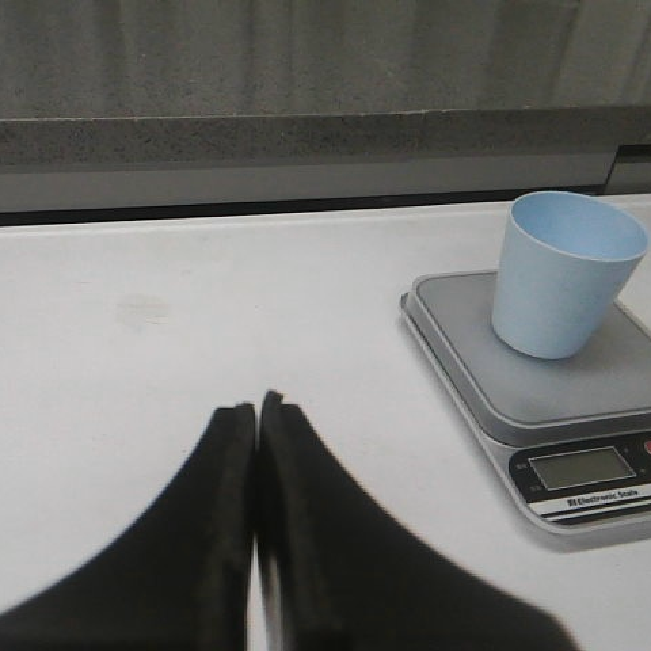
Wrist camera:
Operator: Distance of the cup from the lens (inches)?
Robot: About 14.4in
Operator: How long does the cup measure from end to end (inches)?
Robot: About 4.0in
